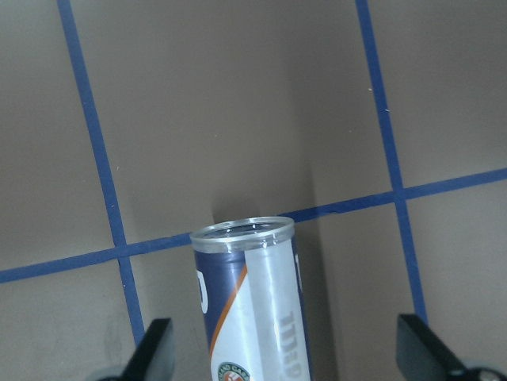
The distance between the camera and the can comes out to 0.237 m.
The left/right gap between the gripper fingers and the can measures 0.016 m left.
